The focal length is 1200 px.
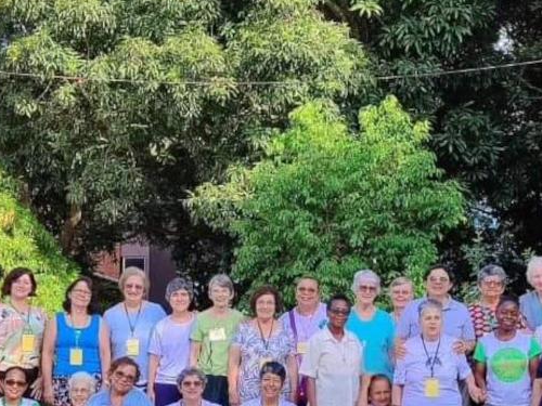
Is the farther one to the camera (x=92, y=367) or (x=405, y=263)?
(x=405, y=263)

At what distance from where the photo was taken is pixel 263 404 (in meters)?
8.14

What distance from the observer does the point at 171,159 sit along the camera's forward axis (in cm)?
1891

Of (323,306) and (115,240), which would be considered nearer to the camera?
(323,306)

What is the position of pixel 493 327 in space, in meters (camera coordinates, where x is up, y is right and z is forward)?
(-0.85, 1.52, 8.13)

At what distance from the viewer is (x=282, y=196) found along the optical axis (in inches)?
599

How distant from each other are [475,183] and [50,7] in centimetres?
716

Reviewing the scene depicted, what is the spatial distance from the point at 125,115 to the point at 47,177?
160 inches

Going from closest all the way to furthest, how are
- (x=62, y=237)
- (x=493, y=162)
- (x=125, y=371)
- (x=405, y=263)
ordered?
(x=125, y=371)
(x=405, y=263)
(x=493, y=162)
(x=62, y=237)

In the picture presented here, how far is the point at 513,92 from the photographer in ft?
62.1

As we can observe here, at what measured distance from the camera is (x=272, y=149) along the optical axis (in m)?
16.0

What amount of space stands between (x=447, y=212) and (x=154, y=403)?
7.49m

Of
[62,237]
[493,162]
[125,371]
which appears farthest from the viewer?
[62,237]

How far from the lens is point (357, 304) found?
8.43m

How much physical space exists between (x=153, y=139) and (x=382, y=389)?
10854 mm

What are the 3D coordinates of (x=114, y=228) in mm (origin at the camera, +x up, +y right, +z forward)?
(-505, -3027, 23390)

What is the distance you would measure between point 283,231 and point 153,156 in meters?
4.55

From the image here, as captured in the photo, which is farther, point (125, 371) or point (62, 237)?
point (62, 237)

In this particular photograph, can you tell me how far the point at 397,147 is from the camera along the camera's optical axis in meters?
15.3

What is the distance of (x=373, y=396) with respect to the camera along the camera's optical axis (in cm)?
788

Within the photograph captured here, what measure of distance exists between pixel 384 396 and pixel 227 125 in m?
10.0

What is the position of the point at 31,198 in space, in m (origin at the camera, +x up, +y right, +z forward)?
(0.08, -4.34, 22.02)

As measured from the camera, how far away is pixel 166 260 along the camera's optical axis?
34.3 meters
